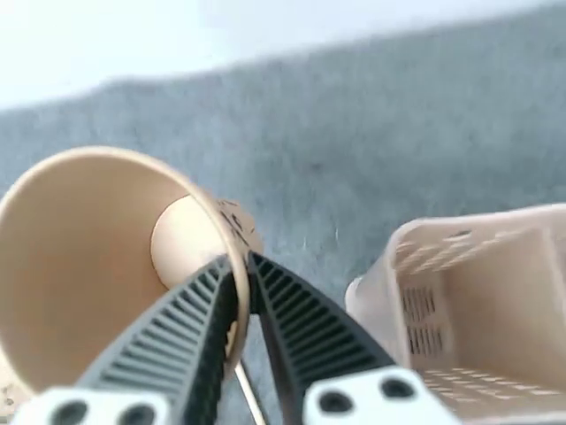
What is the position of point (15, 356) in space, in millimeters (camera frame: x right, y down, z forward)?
(-87, 49, 135)

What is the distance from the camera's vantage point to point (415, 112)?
1.152ft

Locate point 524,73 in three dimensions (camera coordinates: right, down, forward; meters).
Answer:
(0.218, -0.120, 0.353)

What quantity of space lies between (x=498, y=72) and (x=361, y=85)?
11.9 centimetres

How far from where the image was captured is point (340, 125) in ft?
1.158

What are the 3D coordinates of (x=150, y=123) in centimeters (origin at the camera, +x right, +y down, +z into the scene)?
(-11.4, -8.0, 36.8)

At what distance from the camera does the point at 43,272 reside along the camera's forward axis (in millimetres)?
152

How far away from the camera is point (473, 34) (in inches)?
14.19

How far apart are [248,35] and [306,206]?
0.158 meters

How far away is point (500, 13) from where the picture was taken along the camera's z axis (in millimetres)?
363

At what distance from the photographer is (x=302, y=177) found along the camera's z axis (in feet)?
1.135

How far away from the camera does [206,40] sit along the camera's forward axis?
35.3cm

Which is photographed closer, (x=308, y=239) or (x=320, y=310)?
(x=320, y=310)

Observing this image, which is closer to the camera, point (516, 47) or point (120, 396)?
point (120, 396)

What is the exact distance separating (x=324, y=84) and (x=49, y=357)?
0.298m

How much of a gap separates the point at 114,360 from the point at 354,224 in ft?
0.882

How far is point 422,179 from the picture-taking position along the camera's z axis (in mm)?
340

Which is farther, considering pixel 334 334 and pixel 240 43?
pixel 240 43

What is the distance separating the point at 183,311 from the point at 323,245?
238mm

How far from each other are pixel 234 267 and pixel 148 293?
88 millimetres

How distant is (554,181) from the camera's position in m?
0.340
